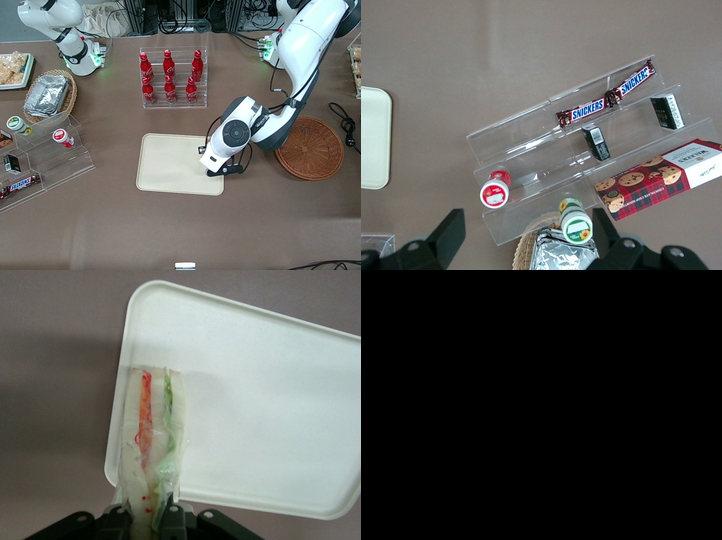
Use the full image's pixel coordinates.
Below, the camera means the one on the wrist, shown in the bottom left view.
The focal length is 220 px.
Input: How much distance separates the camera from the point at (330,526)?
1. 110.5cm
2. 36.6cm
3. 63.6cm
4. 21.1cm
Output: 2
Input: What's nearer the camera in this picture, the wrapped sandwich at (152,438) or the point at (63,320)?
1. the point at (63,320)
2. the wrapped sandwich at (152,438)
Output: 2
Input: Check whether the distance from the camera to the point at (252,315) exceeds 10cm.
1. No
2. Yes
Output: 2
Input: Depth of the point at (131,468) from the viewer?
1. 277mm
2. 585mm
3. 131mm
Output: 3
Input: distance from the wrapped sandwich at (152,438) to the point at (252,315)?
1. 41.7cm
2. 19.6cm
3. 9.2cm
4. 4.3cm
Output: 2
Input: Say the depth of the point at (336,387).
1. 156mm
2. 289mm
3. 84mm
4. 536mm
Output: 2
